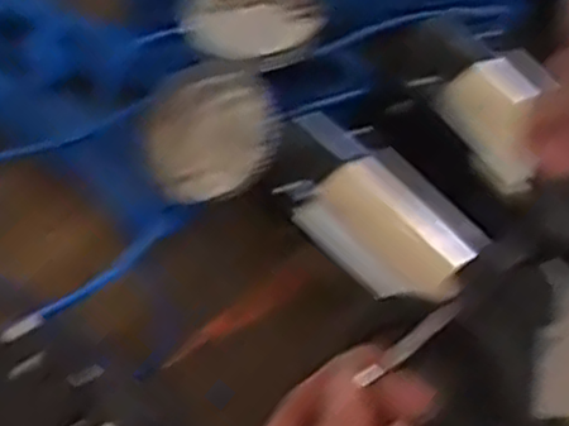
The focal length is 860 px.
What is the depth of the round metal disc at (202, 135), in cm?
67.0
